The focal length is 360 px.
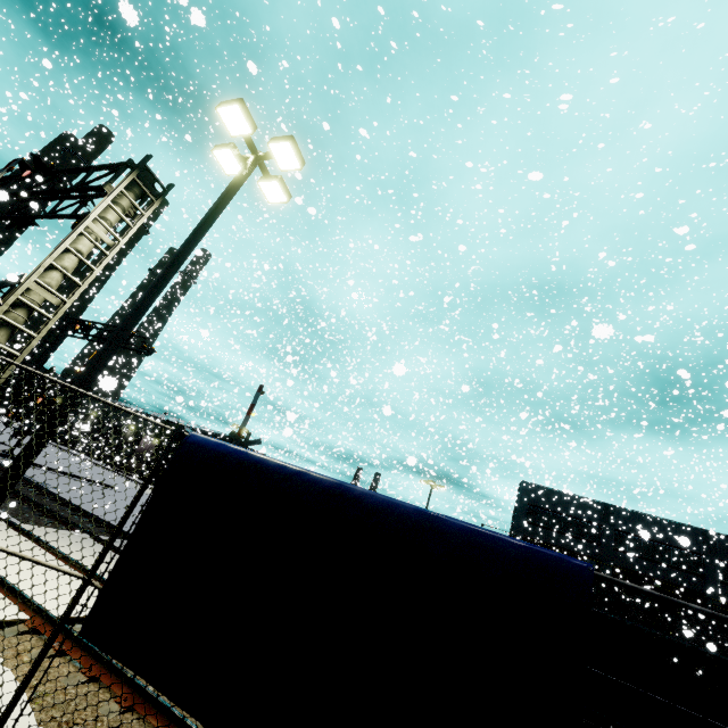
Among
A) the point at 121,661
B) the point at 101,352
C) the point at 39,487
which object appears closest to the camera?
the point at 121,661

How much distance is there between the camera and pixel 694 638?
102 ft

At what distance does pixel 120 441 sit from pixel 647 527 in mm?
63470

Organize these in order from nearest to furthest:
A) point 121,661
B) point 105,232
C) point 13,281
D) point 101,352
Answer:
1. point 121,661
2. point 101,352
3. point 13,281
4. point 105,232

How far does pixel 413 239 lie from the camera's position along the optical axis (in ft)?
21.9

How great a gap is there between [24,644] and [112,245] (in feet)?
25.7

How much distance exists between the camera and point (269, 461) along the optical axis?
3.65m

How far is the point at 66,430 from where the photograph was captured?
2146 inches

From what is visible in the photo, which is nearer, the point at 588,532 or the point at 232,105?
the point at 232,105

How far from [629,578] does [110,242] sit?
43.1m

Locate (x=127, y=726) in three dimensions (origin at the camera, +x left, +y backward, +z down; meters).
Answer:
(2.68, -4.14, 4.12)

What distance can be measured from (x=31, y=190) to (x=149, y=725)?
1274 cm

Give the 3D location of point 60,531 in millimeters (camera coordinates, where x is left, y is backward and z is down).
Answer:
(8569, -10289, 4743)

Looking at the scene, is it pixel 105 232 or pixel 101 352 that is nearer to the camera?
pixel 101 352

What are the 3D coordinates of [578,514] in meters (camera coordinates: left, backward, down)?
(-22.44, -38.09, 15.77)

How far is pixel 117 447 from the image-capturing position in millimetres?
49750

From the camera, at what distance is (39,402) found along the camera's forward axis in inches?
914

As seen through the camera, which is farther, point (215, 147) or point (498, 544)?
point (215, 147)

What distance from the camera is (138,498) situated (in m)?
3.90

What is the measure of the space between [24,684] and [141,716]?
190 centimetres

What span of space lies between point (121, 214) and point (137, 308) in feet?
11.5

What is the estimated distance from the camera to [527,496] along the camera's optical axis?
132 feet

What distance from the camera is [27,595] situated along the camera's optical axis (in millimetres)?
5742
